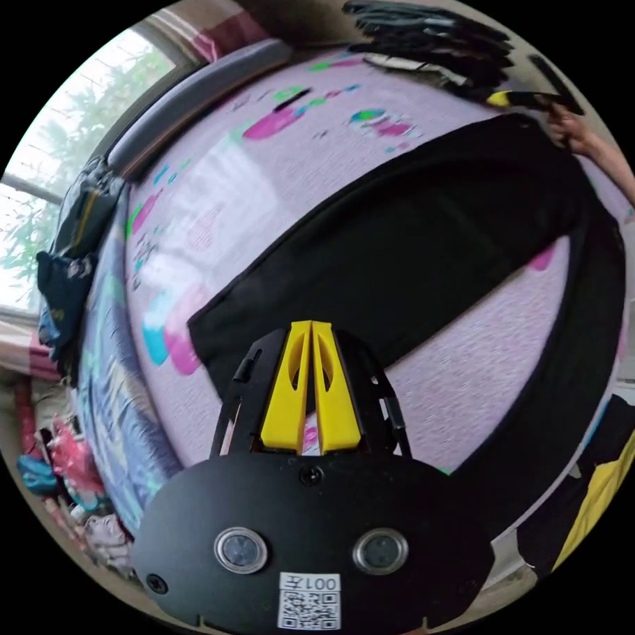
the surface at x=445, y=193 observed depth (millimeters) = 227
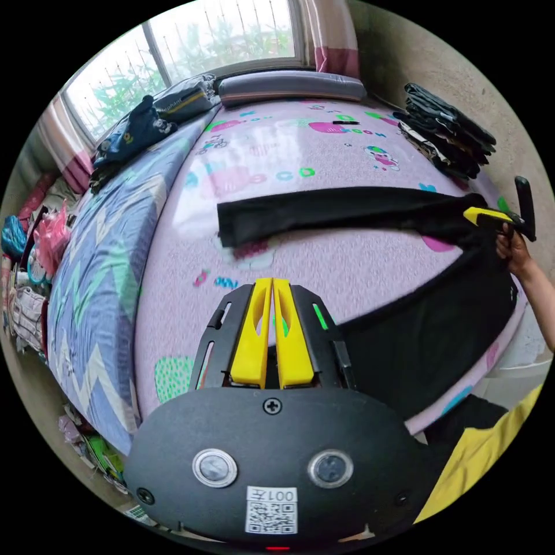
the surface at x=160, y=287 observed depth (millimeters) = 348
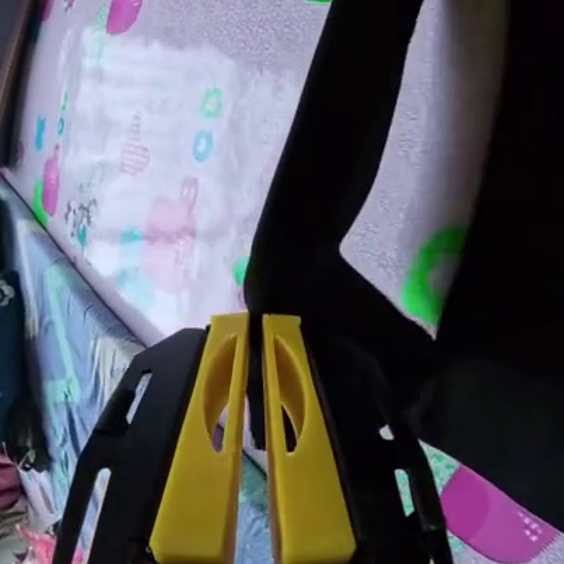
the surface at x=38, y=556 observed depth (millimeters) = 1085
